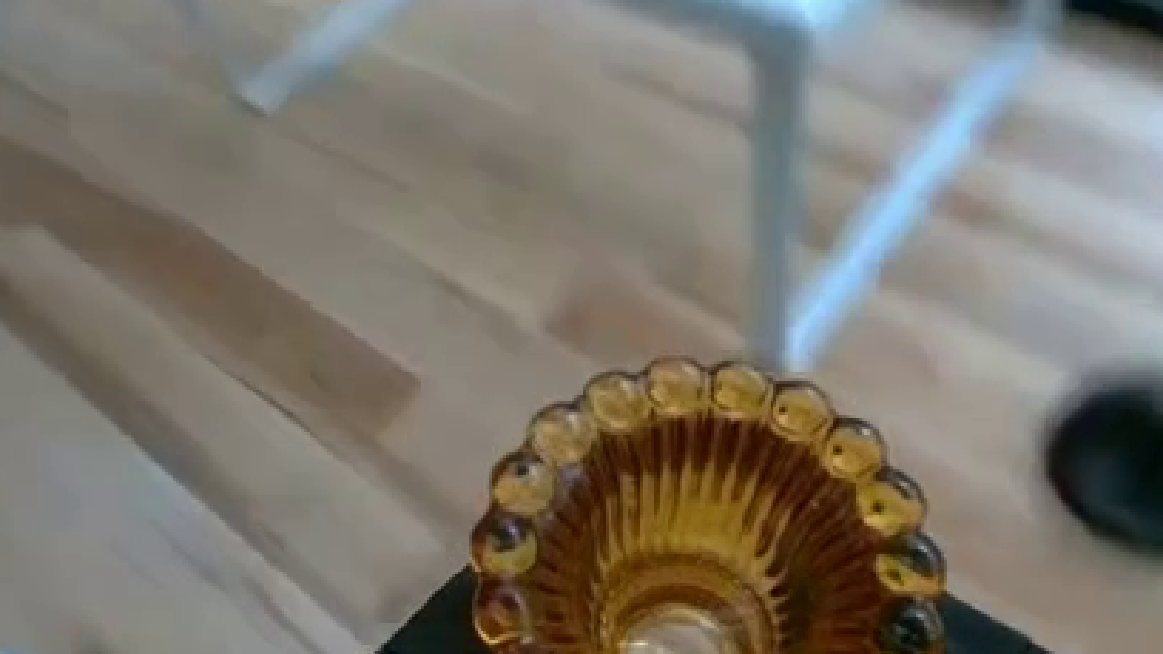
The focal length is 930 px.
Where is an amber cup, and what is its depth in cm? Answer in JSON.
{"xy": [706, 558], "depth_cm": 9.3}
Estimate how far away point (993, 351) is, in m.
0.342
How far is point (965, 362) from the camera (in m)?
0.340
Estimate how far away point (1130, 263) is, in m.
0.356
